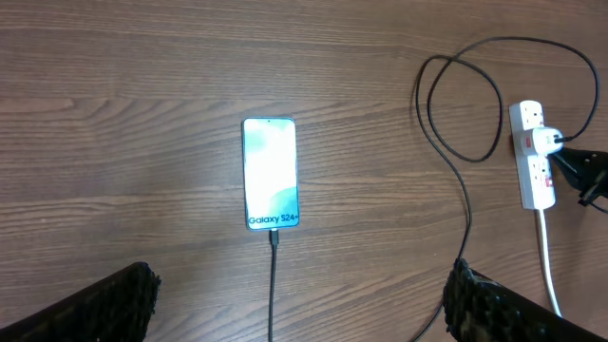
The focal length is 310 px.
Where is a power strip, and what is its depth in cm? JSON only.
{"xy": [526, 115], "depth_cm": 58.1}
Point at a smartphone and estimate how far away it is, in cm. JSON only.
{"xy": [269, 132], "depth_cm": 44.6}
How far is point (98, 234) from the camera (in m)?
0.380
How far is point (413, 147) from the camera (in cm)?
53.0
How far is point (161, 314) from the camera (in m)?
0.394
